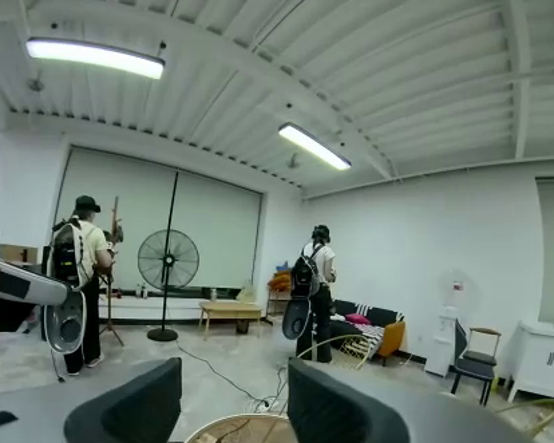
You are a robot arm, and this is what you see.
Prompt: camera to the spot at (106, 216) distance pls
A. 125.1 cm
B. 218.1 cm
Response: B

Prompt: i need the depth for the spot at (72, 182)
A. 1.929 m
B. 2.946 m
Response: A

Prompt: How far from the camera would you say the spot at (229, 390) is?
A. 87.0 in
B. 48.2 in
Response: B

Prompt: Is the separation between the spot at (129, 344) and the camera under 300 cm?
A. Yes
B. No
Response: A

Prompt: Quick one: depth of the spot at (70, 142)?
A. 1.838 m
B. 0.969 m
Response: A

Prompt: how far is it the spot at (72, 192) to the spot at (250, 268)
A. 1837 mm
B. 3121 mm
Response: B

